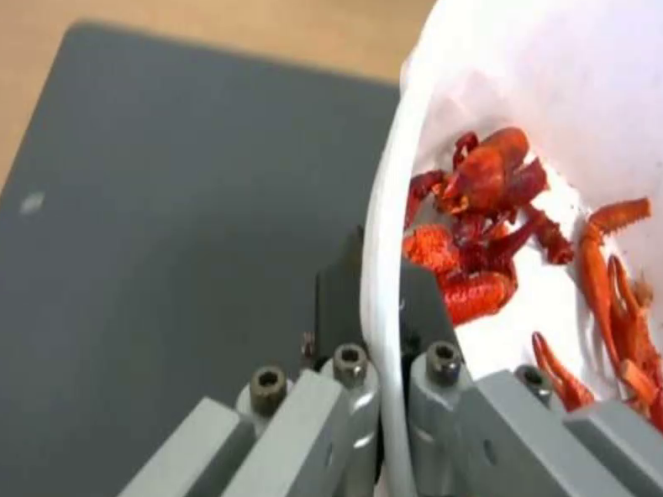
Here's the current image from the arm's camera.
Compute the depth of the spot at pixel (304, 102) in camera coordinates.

395 millimetres

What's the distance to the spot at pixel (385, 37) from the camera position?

461 millimetres

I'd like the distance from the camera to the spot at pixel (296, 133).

377 millimetres

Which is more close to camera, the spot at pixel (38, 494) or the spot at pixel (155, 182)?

The spot at pixel (38, 494)

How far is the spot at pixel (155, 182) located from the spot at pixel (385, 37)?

278 millimetres

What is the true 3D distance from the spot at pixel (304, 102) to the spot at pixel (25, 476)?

302 millimetres

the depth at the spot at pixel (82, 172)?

317 millimetres

